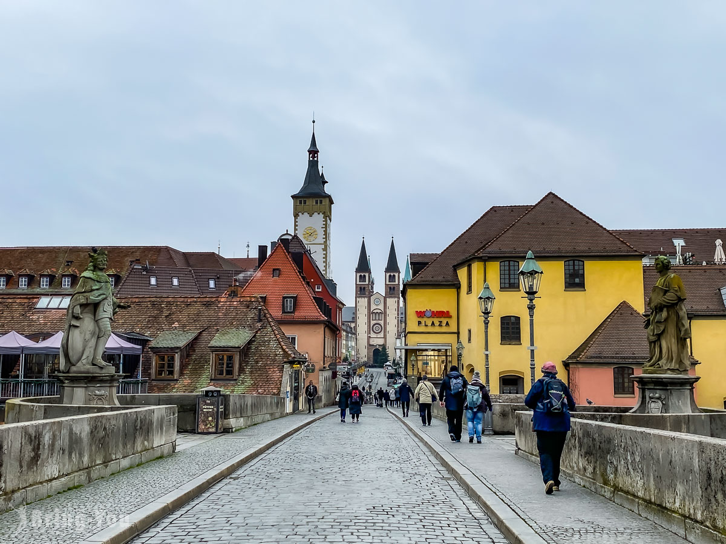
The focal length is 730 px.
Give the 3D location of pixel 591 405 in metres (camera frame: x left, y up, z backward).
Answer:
(-5.27, -3.09, -16.70)

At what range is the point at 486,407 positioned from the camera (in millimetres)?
17328

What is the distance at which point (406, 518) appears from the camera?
7.76 meters

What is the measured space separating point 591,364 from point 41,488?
32523 millimetres

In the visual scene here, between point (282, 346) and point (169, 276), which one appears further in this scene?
point (169, 276)

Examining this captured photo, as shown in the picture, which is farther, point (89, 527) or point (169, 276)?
point (169, 276)

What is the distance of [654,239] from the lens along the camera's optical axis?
58.7 m

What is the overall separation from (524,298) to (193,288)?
127 feet

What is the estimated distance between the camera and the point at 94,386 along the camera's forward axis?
516 inches

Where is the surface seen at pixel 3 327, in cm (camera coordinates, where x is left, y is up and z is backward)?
(1712, -267, -3459)

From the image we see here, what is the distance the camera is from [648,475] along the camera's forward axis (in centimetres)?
726

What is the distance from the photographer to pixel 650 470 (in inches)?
283

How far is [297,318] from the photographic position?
53688 mm

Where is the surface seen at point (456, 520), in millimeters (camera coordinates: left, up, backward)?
(-1011, -2687, -7848)

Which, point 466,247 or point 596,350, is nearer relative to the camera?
point 596,350

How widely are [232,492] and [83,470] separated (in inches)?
74.2

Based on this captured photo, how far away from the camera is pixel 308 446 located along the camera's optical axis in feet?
54.3

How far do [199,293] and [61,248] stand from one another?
17779 millimetres

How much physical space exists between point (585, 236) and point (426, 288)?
11.2 m

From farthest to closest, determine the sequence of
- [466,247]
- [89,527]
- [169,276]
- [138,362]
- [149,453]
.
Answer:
[169,276], [466,247], [138,362], [149,453], [89,527]

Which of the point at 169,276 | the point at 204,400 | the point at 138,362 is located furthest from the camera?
the point at 169,276

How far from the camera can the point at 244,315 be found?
35.9 metres

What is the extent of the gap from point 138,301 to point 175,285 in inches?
1193
